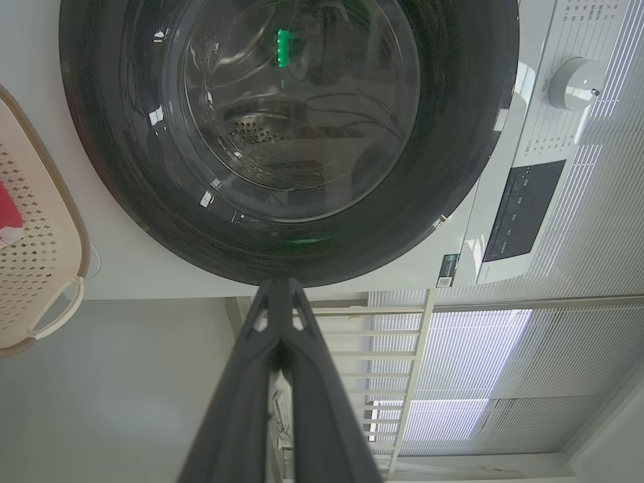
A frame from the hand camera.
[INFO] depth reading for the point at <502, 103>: 35.2 centimeters
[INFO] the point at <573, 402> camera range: 226.4 centimeters
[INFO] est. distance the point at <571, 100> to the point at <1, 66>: 67.0 centimeters
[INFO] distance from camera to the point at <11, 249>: 40.8 centimeters
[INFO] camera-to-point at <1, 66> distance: 32.0 centimeters
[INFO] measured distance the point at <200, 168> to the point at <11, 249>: 30.7 centimeters
